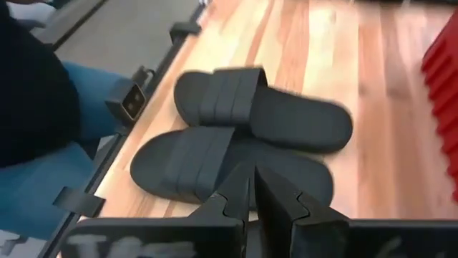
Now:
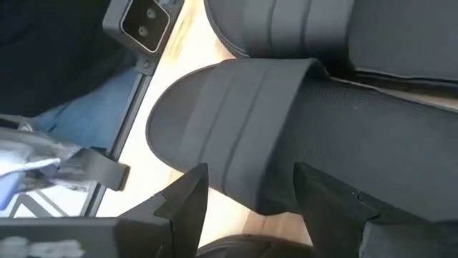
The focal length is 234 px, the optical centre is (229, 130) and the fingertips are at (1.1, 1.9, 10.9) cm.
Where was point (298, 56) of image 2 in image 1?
[228, 125]
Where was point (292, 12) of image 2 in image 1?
[226, 105]
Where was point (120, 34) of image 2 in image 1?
[119, 106]
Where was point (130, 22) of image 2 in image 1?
[125, 100]
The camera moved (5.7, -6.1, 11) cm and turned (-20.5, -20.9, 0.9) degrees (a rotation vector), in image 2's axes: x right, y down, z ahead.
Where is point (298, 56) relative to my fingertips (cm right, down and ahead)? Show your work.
Same point in image 1: (228, 125)
Lens distortion: small
Without the rotation = (228, 125) rotated by (20.5, 20.9, -0.9) degrees = (321, 31)
Shift in y = 31 - 56 = -25 px
Pixels from centre = 31 - 130 = -99 px
Depth = (focal length * move down - pixels from centre * move ahead) / shift = (234 * (-6.1) - (-99) * 11) / (-25) = (-1427.4 - (-1089)) / (-25) = -338.4 / (-25) = 13.5 cm
Right of the camera = (x - centre x) * depth / focal length = (298 - 229) * 13.5 / 234 = 4.0 cm
Down from the camera = (y - centre y) * depth / focal length = (56 - 130) * 13.5 / 234 = -4.3 cm
Offset = (right, down, depth) - fingertips = (4.0, -4.3, 13.5) - (1.1, 1.9, 10.9) = (2.9, -6.2, 2.6) cm
Is that point where the fingertips would close? no
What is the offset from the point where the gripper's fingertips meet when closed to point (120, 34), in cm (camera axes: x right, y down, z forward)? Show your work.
Same point in image 1: (119, 106)
Lens distortion: small
Without the rotation = (119, 106) rotated by (20.5, 20.9, -0.9) degrees = (205, 22)
Shift in x = 205 - 120 = 85 px
Pixels from centre = 205 - 229 = -24 px
Depth = (focal length * move right - pixels from centre * move ahead) / shift = (234 * 5.7 - (-24) * 11) / 85 = (1333.8 - (-264)) / 85 = 1597.8 / 85 = 18.8 cm
Right of the camera: about -8.8 cm
Down from the camera: about -7.8 cm
Offset = (right, down, depth) - fingertips = (-8.8, -7.8, 18.8) - (1.1, 1.9, 10.9) = (-9.9, -9.7, 7.9) cm
Is that point where the fingertips would close? no
